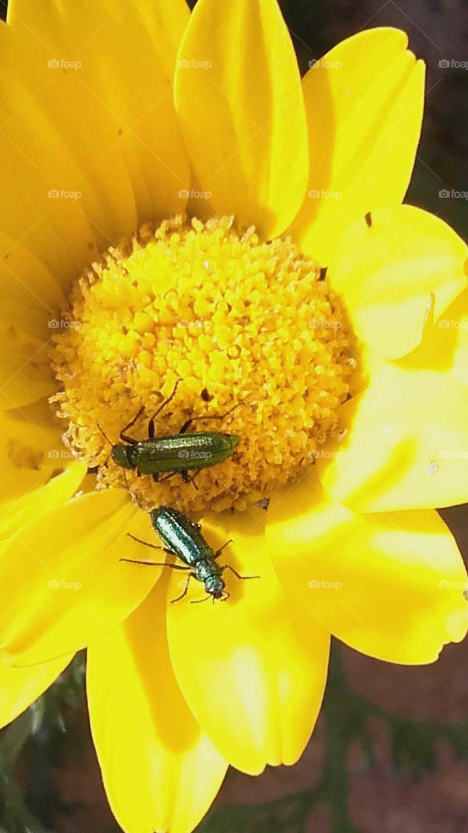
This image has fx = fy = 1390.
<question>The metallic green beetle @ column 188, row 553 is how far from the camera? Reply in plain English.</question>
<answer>Looks like 7.0 centimeters.</answer>
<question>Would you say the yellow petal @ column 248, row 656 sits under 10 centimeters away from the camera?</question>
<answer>Yes</answer>
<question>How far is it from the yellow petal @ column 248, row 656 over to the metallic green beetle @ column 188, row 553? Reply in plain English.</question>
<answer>Just about 0.6 centimeters.</answer>
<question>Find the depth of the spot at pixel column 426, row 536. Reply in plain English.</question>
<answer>The depth is 6.8 centimeters.</answer>
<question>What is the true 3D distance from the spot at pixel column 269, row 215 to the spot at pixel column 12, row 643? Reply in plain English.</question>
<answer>Approximately 2.7 centimeters.</answer>
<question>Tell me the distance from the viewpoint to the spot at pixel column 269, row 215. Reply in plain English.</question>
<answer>Depth: 7.6 centimeters.</answer>
